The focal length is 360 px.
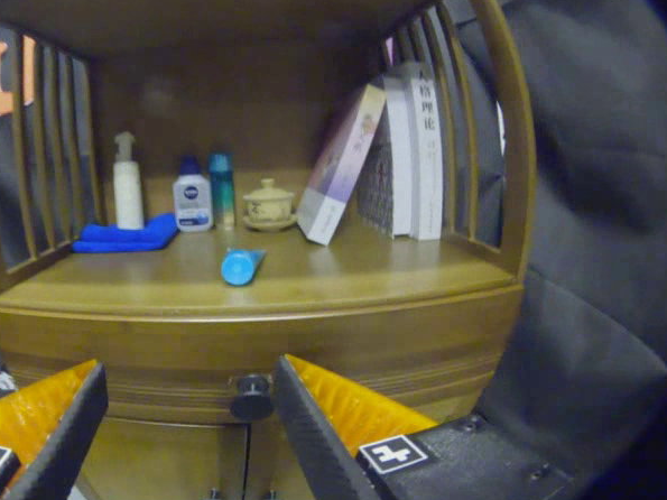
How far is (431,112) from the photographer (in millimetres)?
444

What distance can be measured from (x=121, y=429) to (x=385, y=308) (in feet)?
0.965

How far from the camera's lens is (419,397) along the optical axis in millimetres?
340

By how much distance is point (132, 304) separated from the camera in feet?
0.893

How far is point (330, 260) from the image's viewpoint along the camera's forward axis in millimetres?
410

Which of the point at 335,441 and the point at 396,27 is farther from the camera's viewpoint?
the point at 396,27

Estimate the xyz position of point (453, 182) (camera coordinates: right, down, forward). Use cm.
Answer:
(16.7, -9.4, 45.5)

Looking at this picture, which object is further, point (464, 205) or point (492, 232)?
point (492, 232)

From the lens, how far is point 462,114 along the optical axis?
39.3 centimetres

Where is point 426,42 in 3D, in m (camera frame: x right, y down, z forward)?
(0.168, -0.316, 0.419)

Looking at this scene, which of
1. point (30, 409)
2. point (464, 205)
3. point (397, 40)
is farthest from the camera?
point (397, 40)

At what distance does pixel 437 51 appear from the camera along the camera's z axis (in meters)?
0.398

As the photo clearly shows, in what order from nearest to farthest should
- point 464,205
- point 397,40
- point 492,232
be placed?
1. point 464,205
2. point 397,40
3. point 492,232

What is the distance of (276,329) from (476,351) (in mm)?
217

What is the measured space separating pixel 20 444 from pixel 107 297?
25.8 centimetres

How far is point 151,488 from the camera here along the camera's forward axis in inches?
13.08

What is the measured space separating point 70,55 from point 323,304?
22.33 inches

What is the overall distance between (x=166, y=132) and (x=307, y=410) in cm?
57.1

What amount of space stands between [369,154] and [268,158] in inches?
6.71

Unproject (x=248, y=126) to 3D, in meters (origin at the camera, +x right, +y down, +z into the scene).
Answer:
(-0.132, -0.237, 0.558)

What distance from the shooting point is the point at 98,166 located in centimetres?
50.4

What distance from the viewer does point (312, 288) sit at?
0.330 metres

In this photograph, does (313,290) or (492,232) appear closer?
(313,290)
